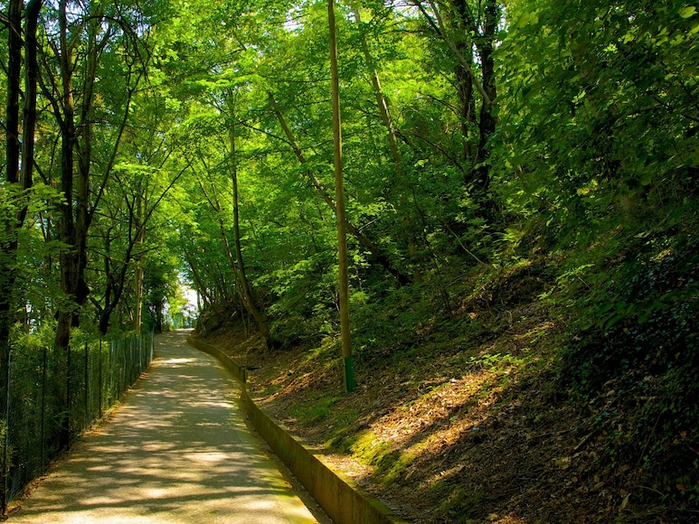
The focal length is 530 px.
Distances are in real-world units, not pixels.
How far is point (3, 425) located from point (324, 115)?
11.5 meters

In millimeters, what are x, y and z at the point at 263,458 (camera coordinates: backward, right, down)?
(-9993, -1624, 3705)

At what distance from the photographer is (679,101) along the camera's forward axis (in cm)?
340

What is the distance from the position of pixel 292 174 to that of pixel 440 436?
30.9 ft

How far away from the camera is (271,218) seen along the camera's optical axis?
19605 mm

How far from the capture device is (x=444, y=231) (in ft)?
38.9

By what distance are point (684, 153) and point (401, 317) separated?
8633mm

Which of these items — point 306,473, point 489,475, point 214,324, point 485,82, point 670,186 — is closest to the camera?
point 670,186

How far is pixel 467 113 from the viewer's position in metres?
13.0

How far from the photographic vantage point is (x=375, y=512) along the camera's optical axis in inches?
213

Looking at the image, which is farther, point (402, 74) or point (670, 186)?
point (402, 74)

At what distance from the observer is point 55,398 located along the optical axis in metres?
8.75

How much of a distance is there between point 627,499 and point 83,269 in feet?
38.8

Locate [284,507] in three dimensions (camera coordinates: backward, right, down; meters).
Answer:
(-7.00, -0.86, 3.24)

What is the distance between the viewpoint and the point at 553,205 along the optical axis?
4.26 m

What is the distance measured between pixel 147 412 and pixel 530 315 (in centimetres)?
1055

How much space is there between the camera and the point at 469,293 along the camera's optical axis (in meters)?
11.3

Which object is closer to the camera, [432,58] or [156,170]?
[432,58]

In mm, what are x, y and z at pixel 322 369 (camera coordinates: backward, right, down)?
(-14663, -756, 2951)

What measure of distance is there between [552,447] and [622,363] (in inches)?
42.8

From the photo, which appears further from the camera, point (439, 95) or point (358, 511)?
point (439, 95)

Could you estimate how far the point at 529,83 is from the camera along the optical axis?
13.3 feet

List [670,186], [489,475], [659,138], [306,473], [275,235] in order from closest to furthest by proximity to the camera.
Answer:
1. [659,138]
2. [670,186]
3. [489,475]
4. [306,473]
5. [275,235]
